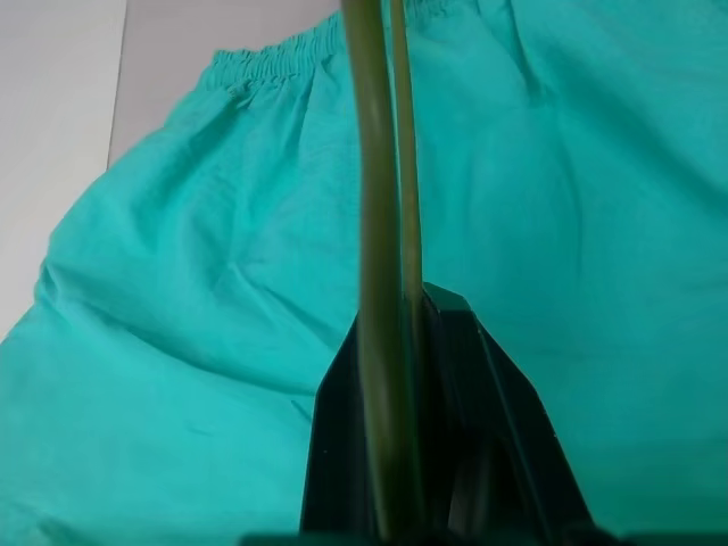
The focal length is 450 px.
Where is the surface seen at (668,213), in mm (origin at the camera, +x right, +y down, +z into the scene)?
(107, -21, 154)

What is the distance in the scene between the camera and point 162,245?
0.239 m

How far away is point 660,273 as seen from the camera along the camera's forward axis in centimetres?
15.1

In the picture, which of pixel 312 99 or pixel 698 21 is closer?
pixel 698 21

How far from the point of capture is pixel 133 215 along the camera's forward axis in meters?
0.248

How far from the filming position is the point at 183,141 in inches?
9.79

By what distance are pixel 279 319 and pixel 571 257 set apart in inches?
4.69

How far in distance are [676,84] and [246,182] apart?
7.32 inches

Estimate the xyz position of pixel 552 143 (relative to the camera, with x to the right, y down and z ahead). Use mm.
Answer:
(74, -51, 174)

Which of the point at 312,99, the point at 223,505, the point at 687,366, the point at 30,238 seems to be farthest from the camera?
the point at 30,238

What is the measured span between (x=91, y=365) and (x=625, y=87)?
0.268 m

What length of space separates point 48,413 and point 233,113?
0.186 metres

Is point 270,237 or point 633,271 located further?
point 270,237

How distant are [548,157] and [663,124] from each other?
0.039m

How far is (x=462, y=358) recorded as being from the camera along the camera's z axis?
0.228ft

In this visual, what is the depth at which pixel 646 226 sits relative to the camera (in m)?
0.156

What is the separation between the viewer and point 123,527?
191 mm

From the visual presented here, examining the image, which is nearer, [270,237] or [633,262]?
[633,262]

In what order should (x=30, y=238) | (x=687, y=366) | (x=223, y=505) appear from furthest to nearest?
(x=30, y=238) → (x=223, y=505) → (x=687, y=366)

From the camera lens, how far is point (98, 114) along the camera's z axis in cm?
32.0

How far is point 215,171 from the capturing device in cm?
24.0

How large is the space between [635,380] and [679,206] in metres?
0.062

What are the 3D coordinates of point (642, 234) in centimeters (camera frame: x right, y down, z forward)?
(9.9, -1.4, 15.6)
